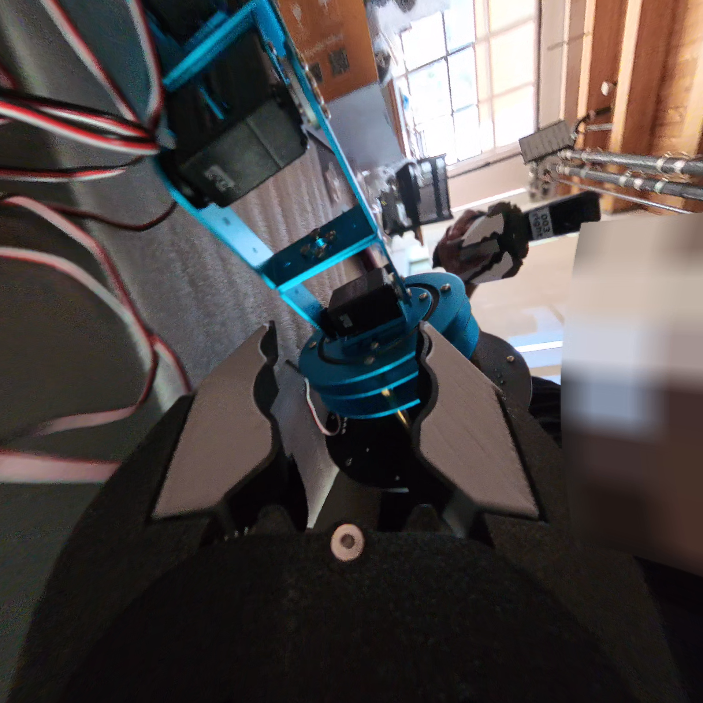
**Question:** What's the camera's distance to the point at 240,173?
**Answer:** 10.1 cm.

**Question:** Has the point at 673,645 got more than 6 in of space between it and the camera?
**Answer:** Yes.

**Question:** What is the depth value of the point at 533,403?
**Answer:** 46.6 cm.

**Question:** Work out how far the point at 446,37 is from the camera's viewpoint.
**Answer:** 463.0 cm.

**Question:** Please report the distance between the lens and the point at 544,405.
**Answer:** 45.5 cm.

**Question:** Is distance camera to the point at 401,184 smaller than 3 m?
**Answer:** Yes.

